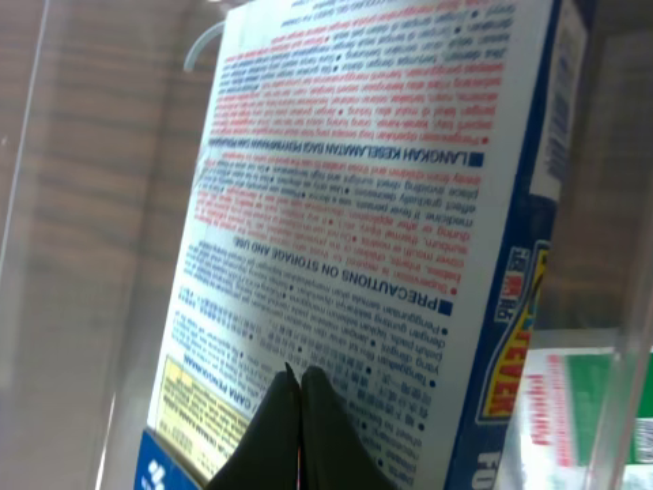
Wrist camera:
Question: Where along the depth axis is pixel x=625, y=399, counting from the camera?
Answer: Estimated at 167 mm.

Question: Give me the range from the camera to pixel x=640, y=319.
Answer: The camera is 166 mm from pixel x=640, y=319.

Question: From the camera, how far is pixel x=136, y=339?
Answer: 171 mm.

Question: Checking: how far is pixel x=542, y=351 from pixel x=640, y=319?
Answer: Straight line: 36 mm.

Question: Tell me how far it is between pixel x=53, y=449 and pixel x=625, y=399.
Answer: That's roughly 223 mm.

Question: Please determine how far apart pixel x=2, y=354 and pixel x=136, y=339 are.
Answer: Straight line: 59 mm.

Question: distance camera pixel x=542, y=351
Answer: It's 168 mm away.

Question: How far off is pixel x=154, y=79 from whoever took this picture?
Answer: I'd say 167 mm.

